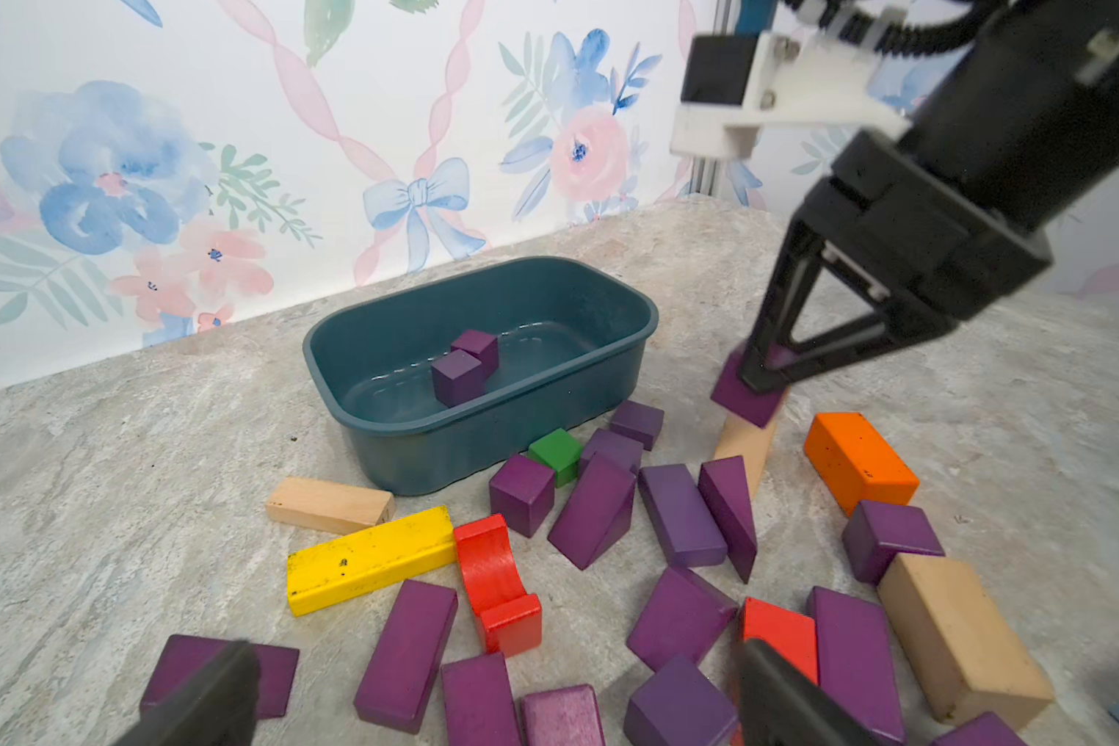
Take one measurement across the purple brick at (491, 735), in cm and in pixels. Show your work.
Physical size ≈ 2.8 cm
Edge pixels: (448, 743), (519, 730)
Size in the image = sqrt((519 - 448)^2 + (743 - 730)^2) = 72 px
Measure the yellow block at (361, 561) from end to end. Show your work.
Physical size ≈ 8.8 cm
Edge pixels: (288, 587), (453, 531)
Size in the image = sqrt((453 - 288)^2 + (587 - 531)^2) = 174 px
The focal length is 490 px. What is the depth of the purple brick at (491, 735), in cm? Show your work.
Distance = focal length * physical size / size in the image = 490 * 2.8 / 72 = 19.1 cm
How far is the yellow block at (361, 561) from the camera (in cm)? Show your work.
Distance = focal length * physical size / size in the image = 490 * 8.8 / 174 = 24.8 cm
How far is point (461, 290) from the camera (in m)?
0.426
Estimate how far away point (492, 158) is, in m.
0.639
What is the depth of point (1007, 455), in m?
0.319
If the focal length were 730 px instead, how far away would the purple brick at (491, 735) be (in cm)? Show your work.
Distance = focal length * physical size / size in the image = 730 * 2.8 / 72 = 28.4 cm
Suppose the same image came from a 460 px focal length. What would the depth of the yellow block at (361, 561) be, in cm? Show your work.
Distance = focal length * physical size / size in the image = 460 * 8.8 / 174 = 23.3 cm
